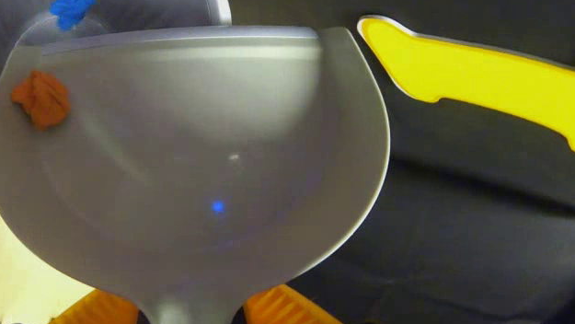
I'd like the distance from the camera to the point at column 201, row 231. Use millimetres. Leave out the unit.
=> 141
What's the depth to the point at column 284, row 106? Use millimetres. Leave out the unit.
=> 163
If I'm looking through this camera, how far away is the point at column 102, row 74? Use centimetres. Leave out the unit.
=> 13.1
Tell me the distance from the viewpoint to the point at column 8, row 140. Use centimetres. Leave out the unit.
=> 9.7
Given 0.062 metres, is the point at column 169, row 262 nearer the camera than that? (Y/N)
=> N.
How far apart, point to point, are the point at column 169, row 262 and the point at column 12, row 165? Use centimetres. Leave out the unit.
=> 9.7
